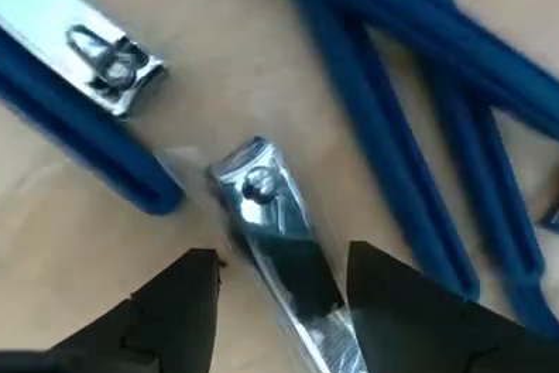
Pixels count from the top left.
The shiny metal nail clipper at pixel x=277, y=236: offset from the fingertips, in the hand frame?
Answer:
0.0 in to the left, 0.4 in up, 0.4 in back
